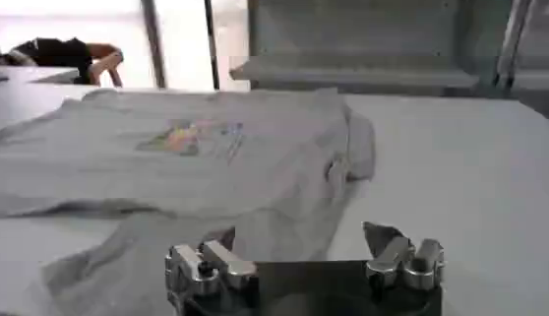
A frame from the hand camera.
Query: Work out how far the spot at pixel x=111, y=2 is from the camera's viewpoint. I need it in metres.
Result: Approx. 1.963 metres
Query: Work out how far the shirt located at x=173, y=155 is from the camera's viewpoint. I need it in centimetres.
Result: Approx. 45.0 centimetres
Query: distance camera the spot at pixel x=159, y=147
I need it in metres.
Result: Approx. 0.476 metres
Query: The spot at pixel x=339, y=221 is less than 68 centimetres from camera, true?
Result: Yes
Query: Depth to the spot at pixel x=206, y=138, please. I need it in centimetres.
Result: Approx. 49.8 centimetres
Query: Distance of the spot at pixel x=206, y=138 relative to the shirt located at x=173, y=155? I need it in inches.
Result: Approx. 2.5 inches
